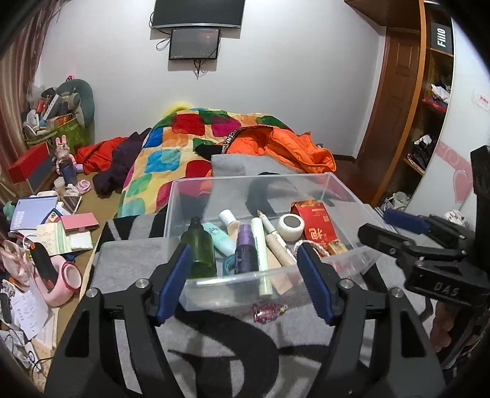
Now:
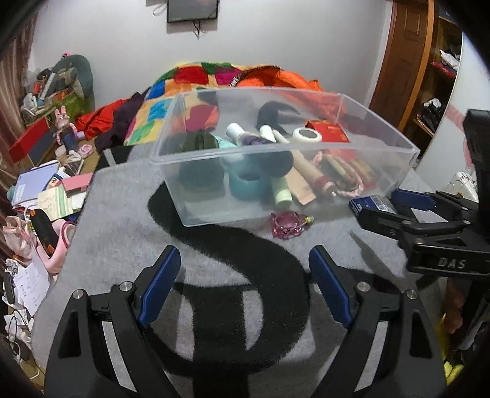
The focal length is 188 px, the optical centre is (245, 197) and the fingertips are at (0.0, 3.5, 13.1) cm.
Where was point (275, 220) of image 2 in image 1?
[256, 309]
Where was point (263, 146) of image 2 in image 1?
[249, 275]
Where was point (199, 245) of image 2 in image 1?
[197, 326]
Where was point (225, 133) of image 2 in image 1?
[217, 217]
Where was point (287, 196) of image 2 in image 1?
[268, 290]
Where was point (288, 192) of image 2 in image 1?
[269, 286]
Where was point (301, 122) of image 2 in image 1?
[289, 197]
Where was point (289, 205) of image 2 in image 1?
[269, 296]
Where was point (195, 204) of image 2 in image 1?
[194, 293]
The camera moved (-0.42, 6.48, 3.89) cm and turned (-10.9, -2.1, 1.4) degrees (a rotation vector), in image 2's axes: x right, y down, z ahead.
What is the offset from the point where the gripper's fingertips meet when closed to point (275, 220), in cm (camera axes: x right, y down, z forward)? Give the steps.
Same point in image 1: (256, 309)
Lens distortion: too large to triangulate
Estimated depth ≈ 15.5 cm
Right of the camera = (x − centre x) × depth ÷ focal length = (275 − 245) × 15.5 ÷ 188 = 2.5 cm
Down from the camera = (y − centre y) × depth ÷ focal length = (220 − 197) × 15.5 ÷ 188 = 1.9 cm
Offset = (right, down, depth) − fingertips = (2.5, 1.9, 15.5) − (0.0, 3.5, 13.1) = (2.5, -1.6, 2.4) cm
Between the fingers? no
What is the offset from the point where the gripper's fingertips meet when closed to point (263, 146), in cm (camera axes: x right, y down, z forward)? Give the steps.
Same point in image 1: (249, 275)
Lens distortion: small
With the camera's turn undone = (249, 275) rotated by (10.9, 2.1, -1.4) degrees = (257, 236)
Shift in y = 236 − 146 = 90 px
Pixels from centre = 236 − 197 = 39 px
Depth = (focal length × move down − pixels from centre × move ahead) ÷ shift = (188 × 6.48 − 39 × 3.89) ÷ 90 = (1218.24 − 151.71) ÷ 90 = 1066.53 ÷ 90 = 11.9 cm
Right of the camera = (x − centre x) × depth ÷ focal length = (263 − 245) × 11.9 ÷ 188 = 1.1 cm
Down from the camera = (y − centre y) × depth ÷ focal length = (146 − 197) × 11.9 ÷ 188 = -3.2 cm
Offset = (right, down, depth) − fingertips = (1.1, -3.2, 11.9) − (0.0, 3.5, 13.1) = (1.1, -6.7, -1.2) cm
Between the fingers? no
